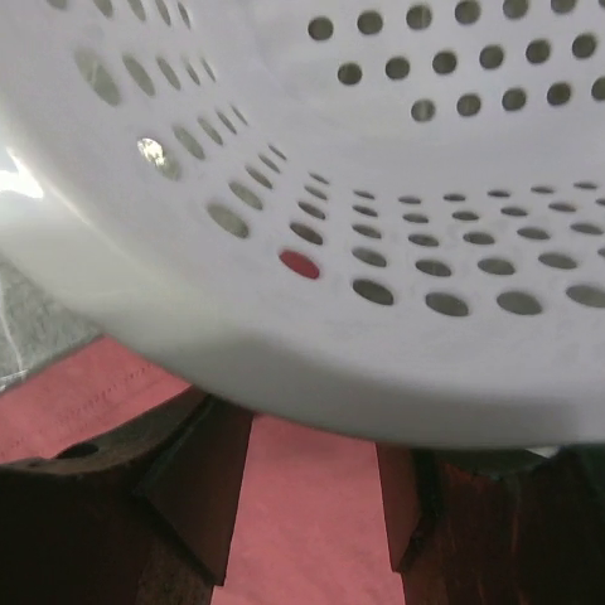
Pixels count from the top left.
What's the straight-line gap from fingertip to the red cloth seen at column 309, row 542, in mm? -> 77 mm
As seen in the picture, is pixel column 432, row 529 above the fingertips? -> no
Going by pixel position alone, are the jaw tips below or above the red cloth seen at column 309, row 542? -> above
